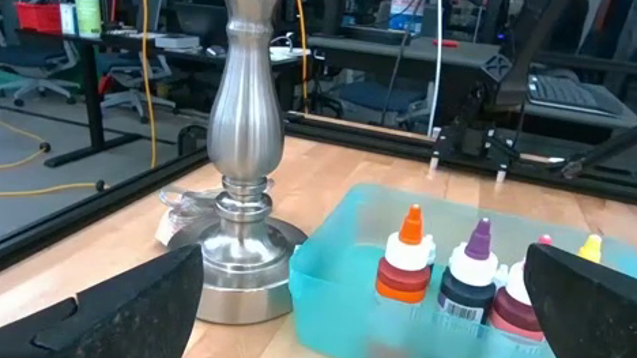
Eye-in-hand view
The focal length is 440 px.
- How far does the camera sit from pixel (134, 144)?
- About 2.957 meters.
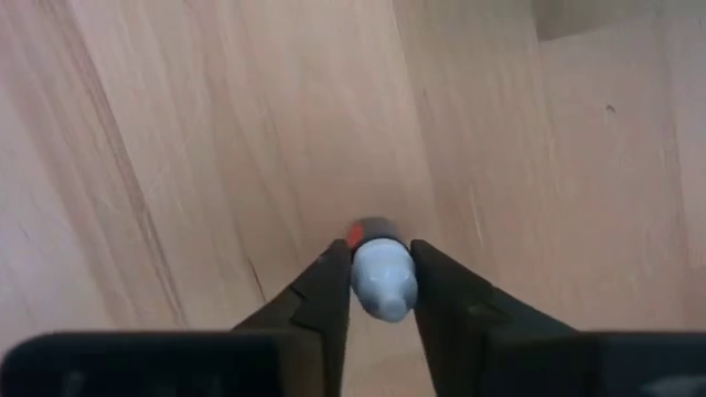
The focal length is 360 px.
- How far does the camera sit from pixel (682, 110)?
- About 0.132 meters.
